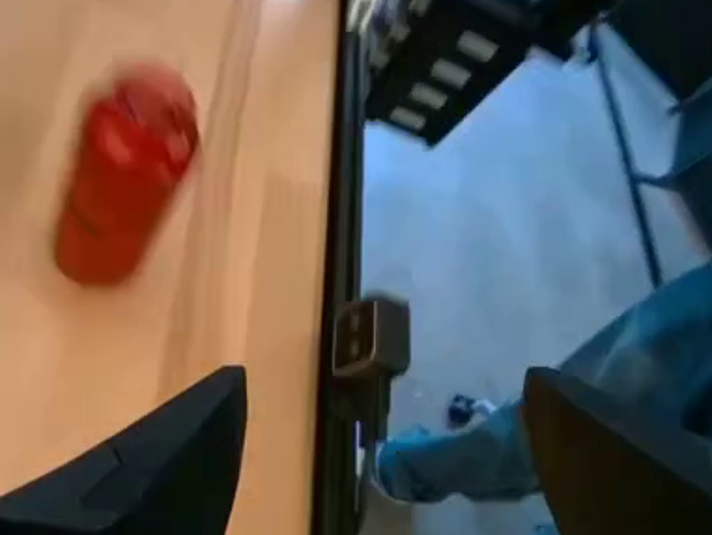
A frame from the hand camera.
1. Check whether the distance from the camera to the surface at column 331, row 279 exceeds 20 inches.
no
2. Tell me the distance from the viewpoint to the red vase seen at column 124, row 174. In inches, please.
~10.1 inches
3. Is the surface at column 324, row 421 set back farther from the camera than the surface at column 649, row 287?
no
4. In the actual world, the surface at column 324, row 421 is how far from the red vase seen at column 124, row 174, in inches?
~7.8 inches
5. Next, the distance between the surface at column 389, row 397 and the surface at column 655, row 152. In inches, please.
~117.0 inches
6. State how much farther from the camera the surface at column 655, row 152 is than the surface at column 415, row 528. In inches, please.
~67.5 inches
7. How far does the camera sit from the surface at column 389, row 397, in inches?
~14.1 inches
8. Report the depth value at the surface at column 352, row 317. In inches, please.
~15.0 inches
